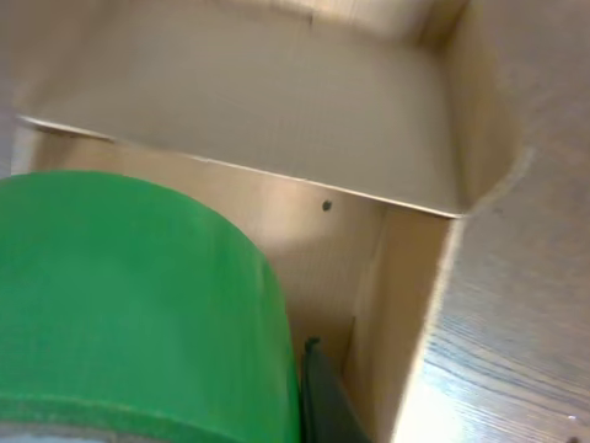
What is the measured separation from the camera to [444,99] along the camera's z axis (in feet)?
0.76

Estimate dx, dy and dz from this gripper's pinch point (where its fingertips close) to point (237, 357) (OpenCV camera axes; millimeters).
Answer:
(-6, -12, -30)

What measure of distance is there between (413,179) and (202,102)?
104 millimetres

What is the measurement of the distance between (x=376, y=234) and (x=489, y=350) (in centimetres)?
12.4

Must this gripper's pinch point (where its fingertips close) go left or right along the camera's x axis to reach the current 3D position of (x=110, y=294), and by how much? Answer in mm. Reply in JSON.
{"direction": "left", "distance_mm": 24}

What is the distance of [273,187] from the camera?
0.27m

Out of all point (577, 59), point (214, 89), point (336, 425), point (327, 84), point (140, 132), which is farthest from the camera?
point (577, 59)

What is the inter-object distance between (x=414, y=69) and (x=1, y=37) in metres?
0.25

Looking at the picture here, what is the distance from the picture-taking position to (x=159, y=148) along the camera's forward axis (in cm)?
16.4

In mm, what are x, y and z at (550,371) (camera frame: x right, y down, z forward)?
(191, 112, 303)

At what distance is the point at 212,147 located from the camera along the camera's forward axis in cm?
16.9

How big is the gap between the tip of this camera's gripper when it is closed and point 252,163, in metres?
0.10

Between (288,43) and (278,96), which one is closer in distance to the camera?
(278,96)

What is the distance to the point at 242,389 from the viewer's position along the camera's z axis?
6.2cm

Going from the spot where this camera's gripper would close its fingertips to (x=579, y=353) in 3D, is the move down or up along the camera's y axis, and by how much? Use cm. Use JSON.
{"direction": "down", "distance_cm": 6.4}

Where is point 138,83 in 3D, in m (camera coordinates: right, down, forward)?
(-0.072, -0.064, 0.181)

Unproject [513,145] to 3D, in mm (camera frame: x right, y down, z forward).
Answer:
(98, -34, 181)

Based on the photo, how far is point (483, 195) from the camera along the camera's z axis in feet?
0.60

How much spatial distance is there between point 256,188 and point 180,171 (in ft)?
0.17

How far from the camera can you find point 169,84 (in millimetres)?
185

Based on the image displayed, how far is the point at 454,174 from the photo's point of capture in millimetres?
195

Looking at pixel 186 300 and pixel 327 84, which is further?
pixel 327 84

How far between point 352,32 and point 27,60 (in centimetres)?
20.4

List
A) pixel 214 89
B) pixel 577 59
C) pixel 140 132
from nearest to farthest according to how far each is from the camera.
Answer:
pixel 140 132
pixel 214 89
pixel 577 59

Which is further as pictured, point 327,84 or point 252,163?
point 327,84

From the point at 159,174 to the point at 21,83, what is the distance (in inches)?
4.02

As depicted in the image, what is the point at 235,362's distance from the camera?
0.06 metres
